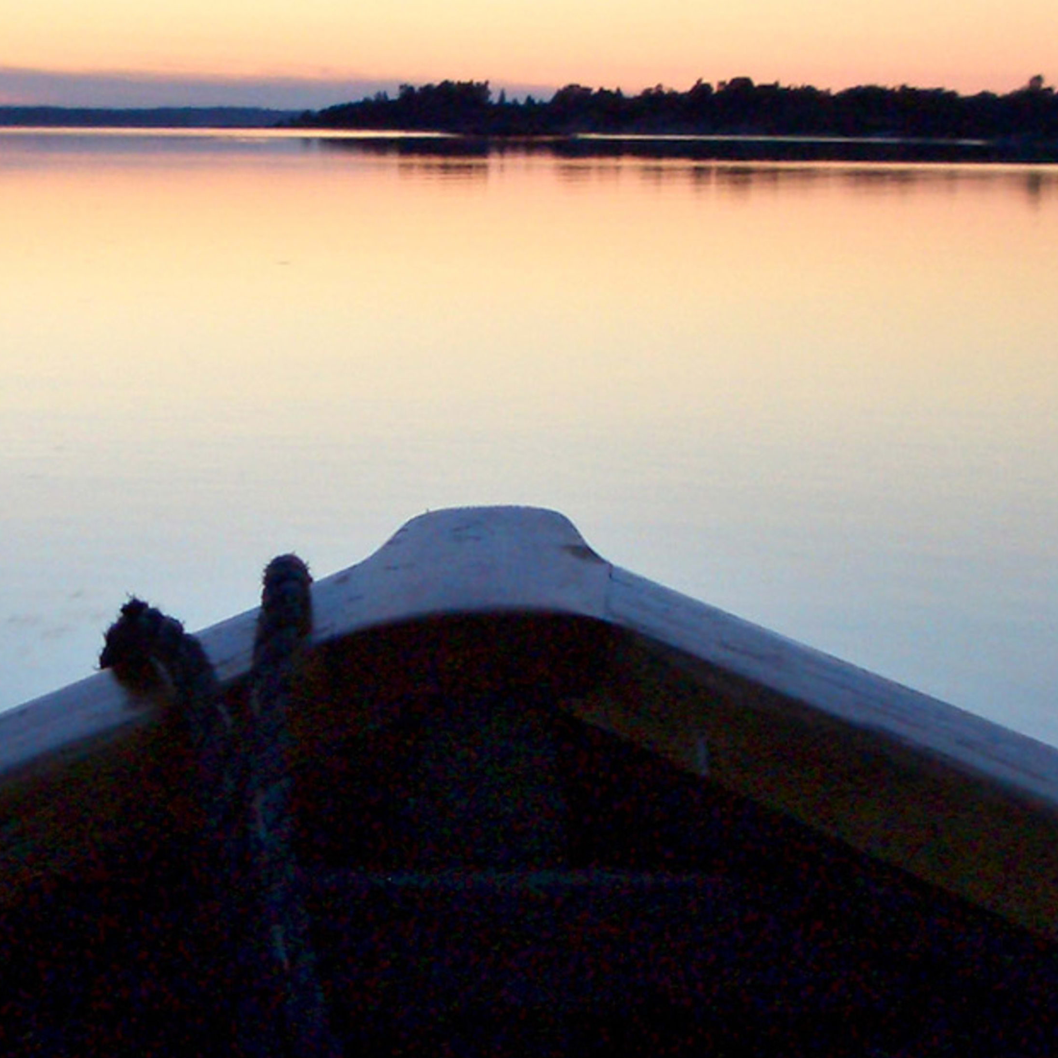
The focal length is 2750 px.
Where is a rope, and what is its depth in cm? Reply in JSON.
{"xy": [286, 997], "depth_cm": 158.2}
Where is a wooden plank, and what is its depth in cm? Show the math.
Pixel: (551, 941)
Opposite edges: (315, 934), (798, 953)
Size in pixels = sqrt((798 - 315)^2 + (953 - 934)^2) = 483 px
Actual size: about 30.1 cm
Distance = focal length * actual size / size in pixels = 2750 * 30.1 / 483 = 171.4 cm
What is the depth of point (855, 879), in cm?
171.7
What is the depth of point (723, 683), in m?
1.72
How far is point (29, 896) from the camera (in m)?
1.69
